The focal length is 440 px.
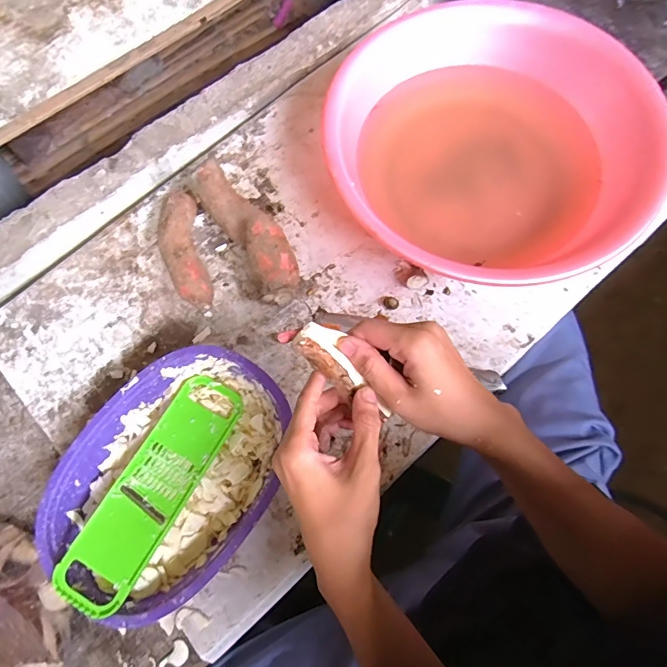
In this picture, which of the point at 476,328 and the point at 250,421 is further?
the point at 476,328

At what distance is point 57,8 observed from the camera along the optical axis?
0.73m

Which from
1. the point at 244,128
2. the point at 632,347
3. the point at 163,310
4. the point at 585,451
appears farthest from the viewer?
the point at 632,347

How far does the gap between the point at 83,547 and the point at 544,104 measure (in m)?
0.83

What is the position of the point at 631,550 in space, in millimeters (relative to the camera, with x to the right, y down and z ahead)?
(221, 162, 335)

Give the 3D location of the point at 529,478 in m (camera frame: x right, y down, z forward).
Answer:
(0.147, 0.110, 0.337)

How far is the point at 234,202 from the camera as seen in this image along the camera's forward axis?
0.62 meters

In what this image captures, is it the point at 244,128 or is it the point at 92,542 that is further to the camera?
the point at 244,128

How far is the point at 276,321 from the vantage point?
0.61 meters

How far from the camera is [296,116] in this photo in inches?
28.28

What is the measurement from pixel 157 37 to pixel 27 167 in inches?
35.05

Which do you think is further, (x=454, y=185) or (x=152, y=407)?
(x=454, y=185)

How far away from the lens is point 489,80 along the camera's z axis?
2.215ft

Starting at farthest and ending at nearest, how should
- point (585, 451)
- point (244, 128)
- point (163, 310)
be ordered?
point (244, 128) → point (163, 310) → point (585, 451)

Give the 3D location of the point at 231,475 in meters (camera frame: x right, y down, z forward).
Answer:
(-0.121, 0.168, 0.512)

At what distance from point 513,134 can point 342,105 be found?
0.27 metres

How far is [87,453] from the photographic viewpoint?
50.2 centimetres

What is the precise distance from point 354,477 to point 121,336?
17.29 inches

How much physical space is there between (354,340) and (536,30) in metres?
0.57

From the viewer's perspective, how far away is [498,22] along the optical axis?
2.087ft

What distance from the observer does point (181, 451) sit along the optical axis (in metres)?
0.50

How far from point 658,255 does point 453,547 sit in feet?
3.96

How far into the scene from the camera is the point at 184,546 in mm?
489
